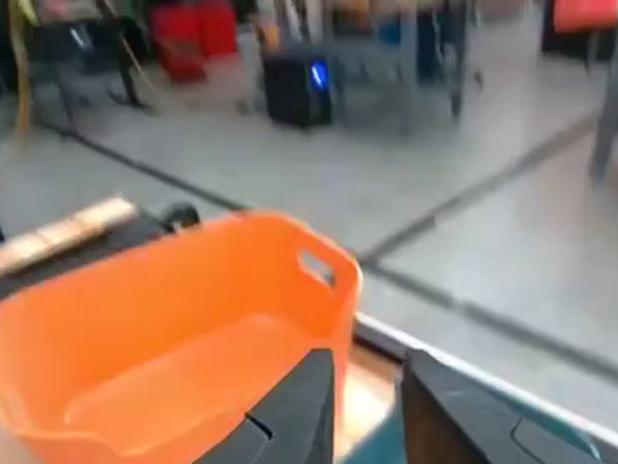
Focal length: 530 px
Along the camera's viewing axis, the orange bin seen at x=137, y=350 is 50.7 centimetres out.
From the hand's current position, the orange bin is to the left.
